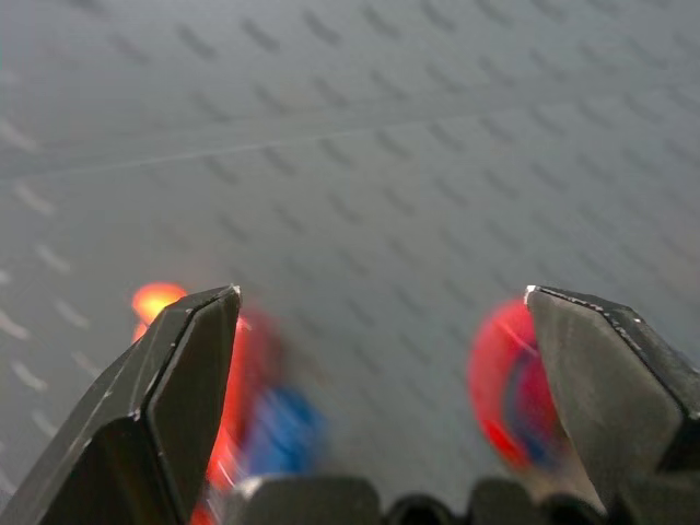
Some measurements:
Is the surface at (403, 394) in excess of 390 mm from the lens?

No

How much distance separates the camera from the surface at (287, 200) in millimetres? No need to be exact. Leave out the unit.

200

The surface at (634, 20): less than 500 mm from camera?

Yes

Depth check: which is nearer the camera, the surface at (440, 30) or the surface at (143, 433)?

surface at (143, 433)

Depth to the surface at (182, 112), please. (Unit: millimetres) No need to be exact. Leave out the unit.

184

